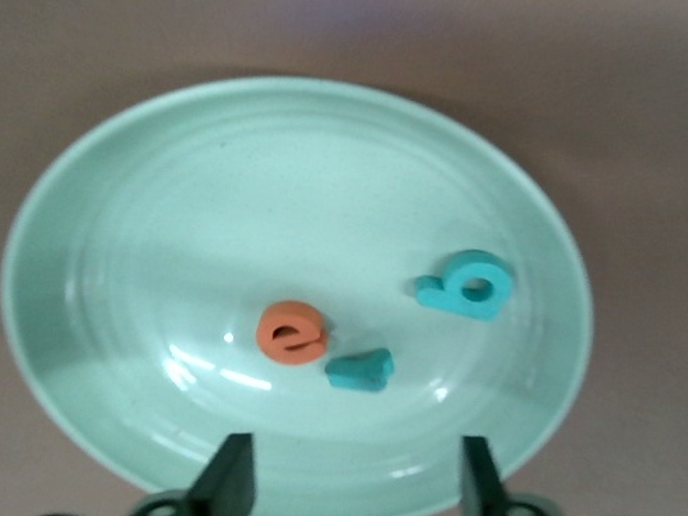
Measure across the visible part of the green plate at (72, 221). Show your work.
Actual size ≈ 19.1 cm
Opposite edges: (22, 207), (573, 398)
Size in pixels = √((573 − 22)² + (398 − 207)²) = 583 px
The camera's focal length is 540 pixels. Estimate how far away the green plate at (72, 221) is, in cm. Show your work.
Depth = focal length × actual size / size in pixels = 540 × 19.1 / 583 = 17.7 cm
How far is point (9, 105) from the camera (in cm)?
16.9
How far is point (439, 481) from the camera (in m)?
0.24
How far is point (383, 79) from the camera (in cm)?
16.5
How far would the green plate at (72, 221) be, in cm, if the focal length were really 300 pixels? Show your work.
Depth = focal length × actual size / size in pixels = 300 × 19.1 / 583 = 9.8 cm
